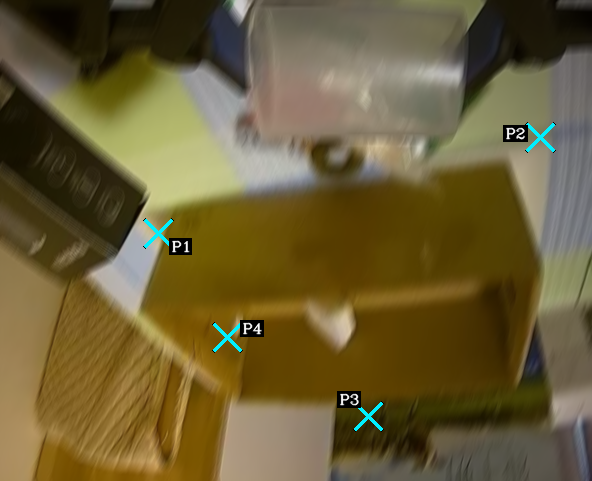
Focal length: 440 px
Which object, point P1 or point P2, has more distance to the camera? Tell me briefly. Probably point P1.
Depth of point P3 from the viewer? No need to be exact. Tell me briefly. Point P3 sits about 51 cm away.
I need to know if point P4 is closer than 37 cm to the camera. no
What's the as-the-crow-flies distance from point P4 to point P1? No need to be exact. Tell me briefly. They're about 14 cm apart.
